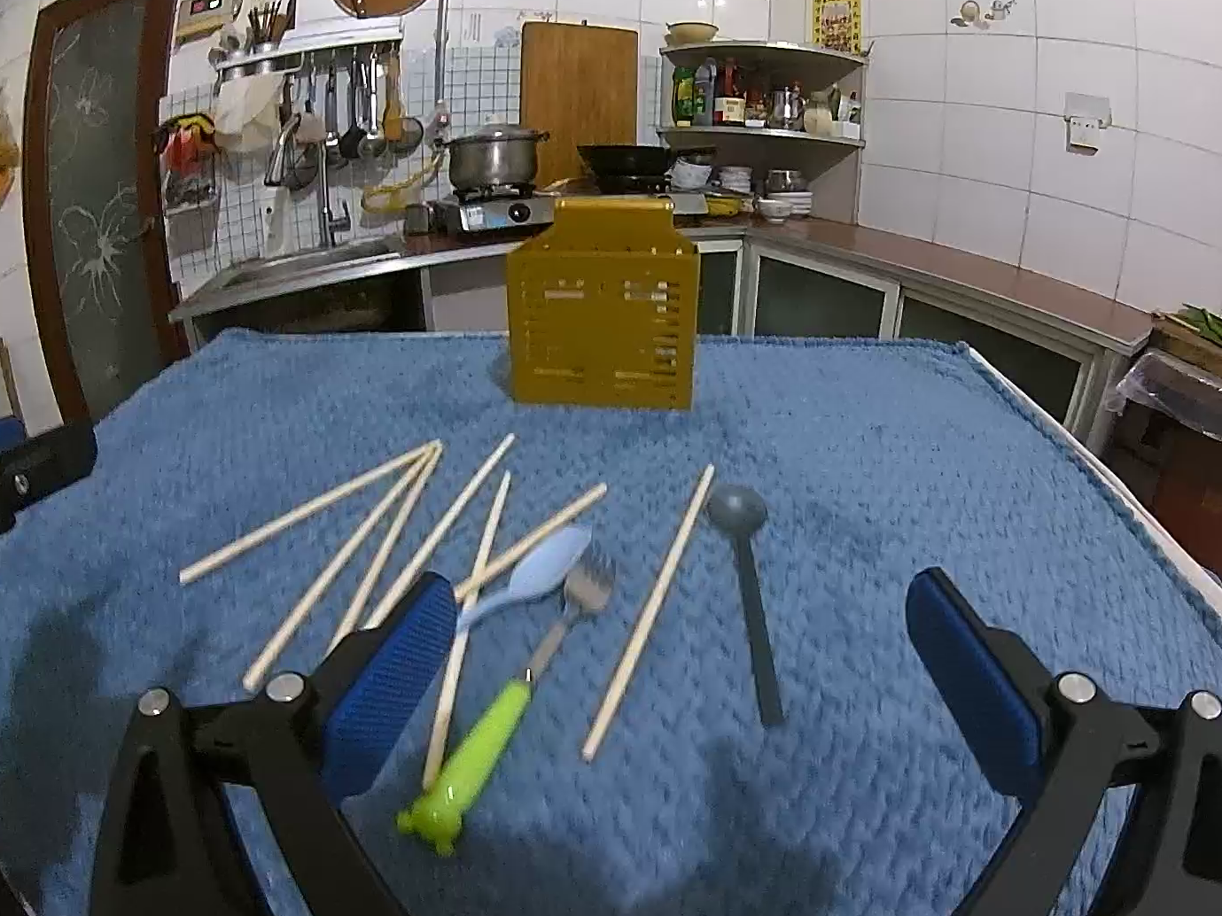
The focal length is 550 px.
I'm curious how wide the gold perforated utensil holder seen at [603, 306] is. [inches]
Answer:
5.9 inches
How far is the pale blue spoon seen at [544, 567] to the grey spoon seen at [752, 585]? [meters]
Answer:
0.108 meters
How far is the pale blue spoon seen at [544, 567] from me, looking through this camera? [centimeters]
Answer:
26.9 centimeters
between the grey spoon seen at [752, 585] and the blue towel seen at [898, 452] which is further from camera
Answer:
the blue towel
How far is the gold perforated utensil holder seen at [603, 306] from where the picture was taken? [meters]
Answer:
0.415 meters
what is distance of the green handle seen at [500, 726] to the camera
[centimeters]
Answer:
18.1 centimeters
